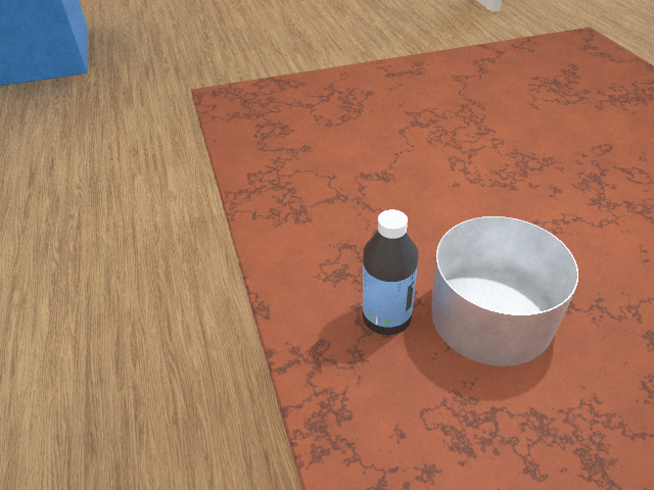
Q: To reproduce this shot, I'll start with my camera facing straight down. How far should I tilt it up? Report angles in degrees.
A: About 47 deg
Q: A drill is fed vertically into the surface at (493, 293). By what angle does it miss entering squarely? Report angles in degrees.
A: About 0 deg
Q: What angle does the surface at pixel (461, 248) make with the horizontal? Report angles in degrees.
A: About 88 deg
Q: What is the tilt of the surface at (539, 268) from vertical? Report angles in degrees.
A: About 2 deg
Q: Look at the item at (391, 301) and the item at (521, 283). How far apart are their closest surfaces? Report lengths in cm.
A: About 2.1 cm
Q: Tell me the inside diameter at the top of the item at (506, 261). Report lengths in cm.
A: About 15.0 cm
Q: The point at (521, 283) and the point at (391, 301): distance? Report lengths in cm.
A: About 19.3 cm
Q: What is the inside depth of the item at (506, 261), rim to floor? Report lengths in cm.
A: About 8.6 cm
